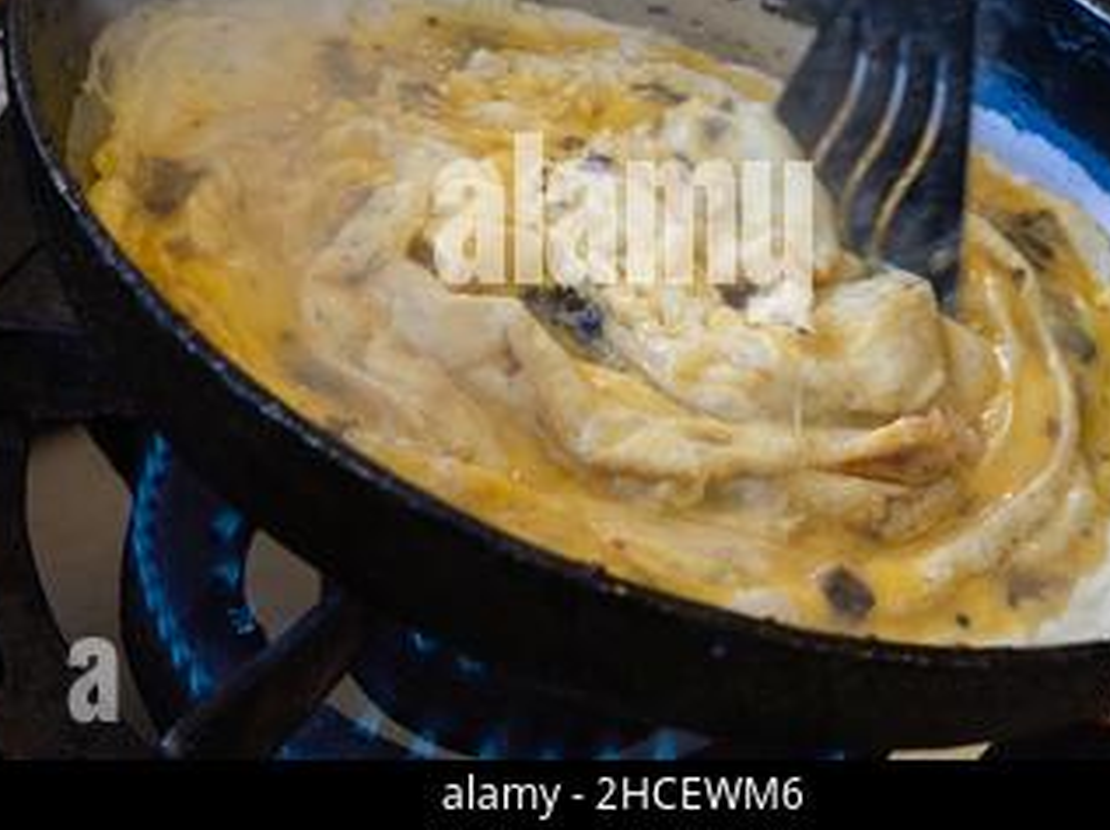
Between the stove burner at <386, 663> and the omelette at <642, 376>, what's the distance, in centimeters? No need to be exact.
Somewhere around 8 cm.

